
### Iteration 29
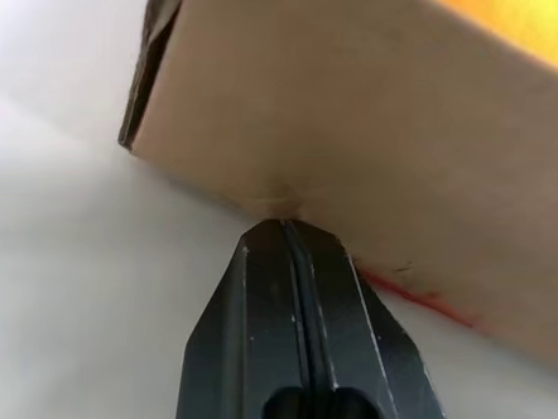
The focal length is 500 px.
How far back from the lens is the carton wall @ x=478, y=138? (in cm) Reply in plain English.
The carton wall @ x=478, y=138 sits 6.5 centimetres from the camera.
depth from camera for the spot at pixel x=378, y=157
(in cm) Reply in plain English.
The spot at pixel x=378, y=157 has a depth from the camera of 7.2 centimetres.
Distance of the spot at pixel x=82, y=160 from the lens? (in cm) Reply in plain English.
The depth of the spot at pixel x=82, y=160 is 10.7 centimetres.

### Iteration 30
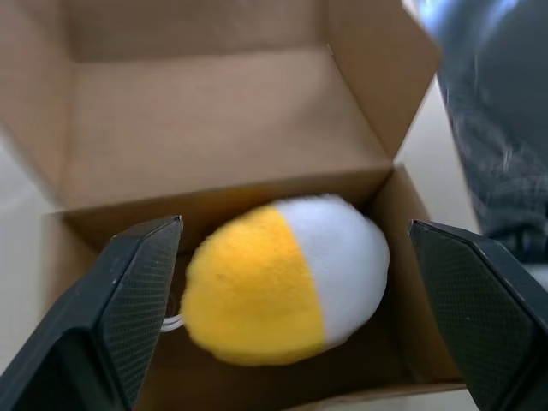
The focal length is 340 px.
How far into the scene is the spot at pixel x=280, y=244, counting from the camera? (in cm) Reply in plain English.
The camera sees the spot at pixel x=280, y=244 at a depth of 14.5 centimetres.
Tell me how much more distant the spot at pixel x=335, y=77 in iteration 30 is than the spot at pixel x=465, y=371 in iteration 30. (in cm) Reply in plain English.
Along the optical axis, the spot at pixel x=335, y=77 in iteration 30 is offset behind the spot at pixel x=465, y=371 in iteration 30 by 15.4 centimetres.
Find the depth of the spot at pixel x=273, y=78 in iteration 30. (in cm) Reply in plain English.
From the look of it, the spot at pixel x=273, y=78 in iteration 30 is 22.2 centimetres from the camera.
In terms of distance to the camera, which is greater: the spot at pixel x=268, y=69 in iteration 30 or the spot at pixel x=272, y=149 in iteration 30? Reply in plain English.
Between the spot at pixel x=272, y=149 in iteration 30 and the spot at pixel x=268, y=69 in iteration 30, the one that lies farther from the camera is the spot at pixel x=268, y=69 in iteration 30.
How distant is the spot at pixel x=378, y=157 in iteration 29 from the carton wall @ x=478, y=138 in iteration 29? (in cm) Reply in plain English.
The direct distance between the carton wall @ x=478, y=138 in iteration 29 and the spot at pixel x=378, y=157 in iteration 29 works out to 1.3 centimetres.
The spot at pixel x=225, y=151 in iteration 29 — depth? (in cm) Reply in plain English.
The depth of the spot at pixel x=225, y=151 in iteration 29 is 8.1 centimetres.
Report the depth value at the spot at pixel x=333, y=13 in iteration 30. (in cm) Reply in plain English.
The distance from the camera to the spot at pixel x=333, y=13 in iteration 30 is 23.0 centimetres.
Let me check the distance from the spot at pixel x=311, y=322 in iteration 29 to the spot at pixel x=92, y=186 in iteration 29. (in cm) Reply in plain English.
The 3D distance between the spot at pixel x=311, y=322 in iteration 29 and the spot at pixel x=92, y=186 in iteration 29 comes to 6.3 centimetres.
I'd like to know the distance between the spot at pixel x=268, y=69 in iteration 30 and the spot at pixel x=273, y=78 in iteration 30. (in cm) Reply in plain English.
The spot at pixel x=268, y=69 in iteration 30 and the spot at pixel x=273, y=78 in iteration 30 are 0.9 centimetres apart.
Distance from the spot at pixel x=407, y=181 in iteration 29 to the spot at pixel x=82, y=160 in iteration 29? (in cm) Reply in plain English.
The spot at pixel x=82, y=160 in iteration 29 and the spot at pixel x=407, y=181 in iteration 29 are 7.0 centimetres apart.
